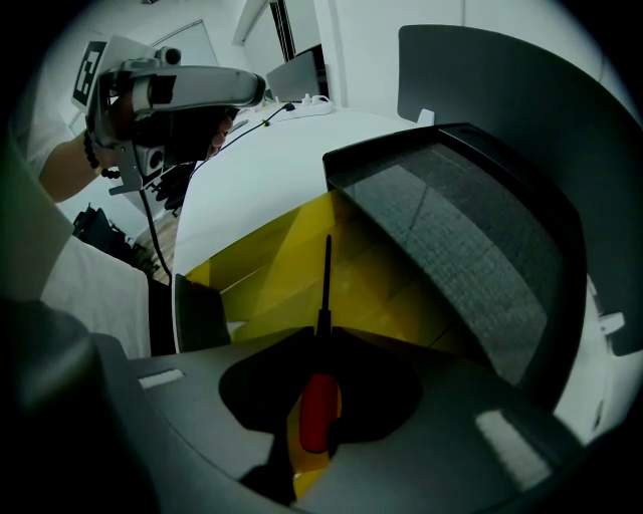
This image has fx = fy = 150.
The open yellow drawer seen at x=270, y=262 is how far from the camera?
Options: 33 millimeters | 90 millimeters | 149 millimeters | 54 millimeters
149 millimeters
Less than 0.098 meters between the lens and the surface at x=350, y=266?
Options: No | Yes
No
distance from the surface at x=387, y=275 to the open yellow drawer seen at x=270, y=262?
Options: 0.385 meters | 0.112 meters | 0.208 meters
0.112 meters
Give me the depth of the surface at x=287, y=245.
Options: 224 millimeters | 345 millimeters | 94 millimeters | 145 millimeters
145 millimeters
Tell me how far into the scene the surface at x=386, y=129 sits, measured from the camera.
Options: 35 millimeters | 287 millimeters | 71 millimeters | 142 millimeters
287 millimeters
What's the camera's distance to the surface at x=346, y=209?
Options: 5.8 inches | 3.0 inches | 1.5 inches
5.8 inches
